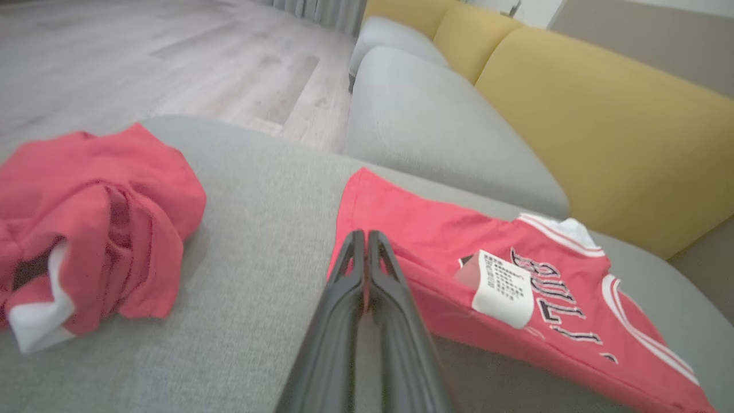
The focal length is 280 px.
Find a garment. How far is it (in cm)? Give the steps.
Position in the image: (424, 229)
Edge pixels: (338, 214), (661, 336)
Span in the image = sqrt((661 - 338)**2 + (336 - 214)**2) = 345 px
Actual span ~ 40.2 cm
Distance from the camera = focal length * actual span / span in the image = 280 * 40.2 / 345 = 32.6 cm
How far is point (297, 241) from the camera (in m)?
0.274
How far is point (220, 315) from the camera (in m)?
0.204
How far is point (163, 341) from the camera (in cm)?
18.3
